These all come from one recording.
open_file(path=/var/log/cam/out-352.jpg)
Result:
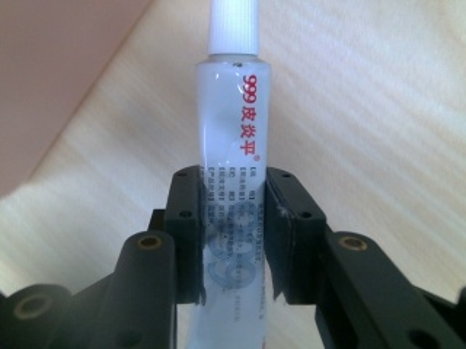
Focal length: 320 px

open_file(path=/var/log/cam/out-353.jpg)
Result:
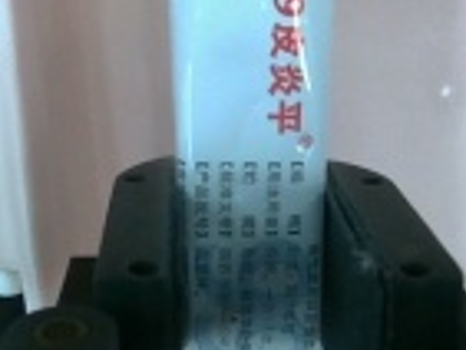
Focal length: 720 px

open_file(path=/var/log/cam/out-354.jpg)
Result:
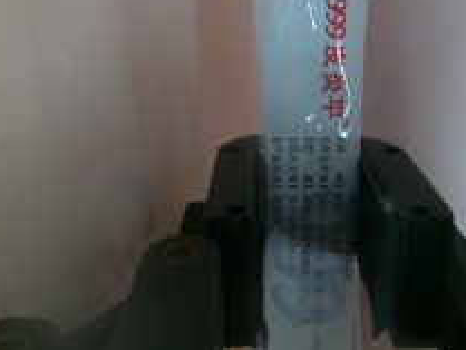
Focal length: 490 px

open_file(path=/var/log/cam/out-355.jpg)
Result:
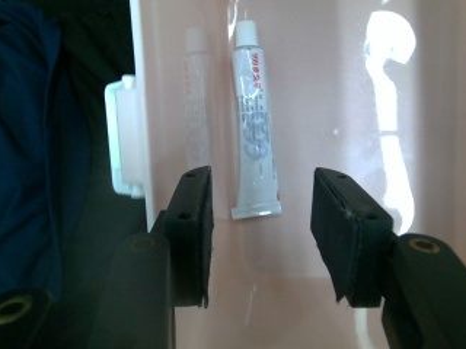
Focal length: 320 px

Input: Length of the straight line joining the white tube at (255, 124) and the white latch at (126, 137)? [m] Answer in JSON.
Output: {"estimate_m": 0.114}
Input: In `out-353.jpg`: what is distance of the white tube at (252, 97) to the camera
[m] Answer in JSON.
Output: {"estimate_m": 0.094}
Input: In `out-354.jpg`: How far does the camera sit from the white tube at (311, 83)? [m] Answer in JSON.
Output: {"estimate_m": 0.089}
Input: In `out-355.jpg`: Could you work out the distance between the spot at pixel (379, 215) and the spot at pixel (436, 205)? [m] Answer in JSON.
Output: {"estimate_m": 0.162}
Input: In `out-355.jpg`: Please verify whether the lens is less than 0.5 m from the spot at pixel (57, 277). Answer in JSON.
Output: {"estimate": true}
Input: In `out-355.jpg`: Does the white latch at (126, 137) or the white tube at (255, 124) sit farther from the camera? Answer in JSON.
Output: {"estimate": "white tube"}
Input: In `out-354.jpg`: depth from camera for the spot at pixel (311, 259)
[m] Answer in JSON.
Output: {"estimate_m": 0.096}
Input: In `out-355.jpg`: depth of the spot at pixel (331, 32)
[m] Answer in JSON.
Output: {"estimate_m": 0.206}
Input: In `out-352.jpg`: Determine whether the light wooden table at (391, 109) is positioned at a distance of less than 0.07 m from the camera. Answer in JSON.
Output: {"estimate": false}
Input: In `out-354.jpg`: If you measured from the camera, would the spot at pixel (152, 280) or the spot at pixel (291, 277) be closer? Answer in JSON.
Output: {"estimate": "spot at pixel (152, 280)"}
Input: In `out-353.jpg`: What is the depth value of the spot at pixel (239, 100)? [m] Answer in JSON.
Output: {"estimate_m": 0.094}
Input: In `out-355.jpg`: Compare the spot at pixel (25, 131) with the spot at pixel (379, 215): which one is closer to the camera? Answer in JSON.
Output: {"estimate": "spot at pixel (379, 215)"}
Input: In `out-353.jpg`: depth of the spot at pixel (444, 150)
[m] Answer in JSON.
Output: {"estimate_m": 0.220}
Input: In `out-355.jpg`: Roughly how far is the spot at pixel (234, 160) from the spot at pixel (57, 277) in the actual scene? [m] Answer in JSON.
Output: {"estimate_m": 0.243}
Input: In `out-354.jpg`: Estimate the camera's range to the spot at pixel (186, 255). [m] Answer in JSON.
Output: {"estimate_m": 0.074}
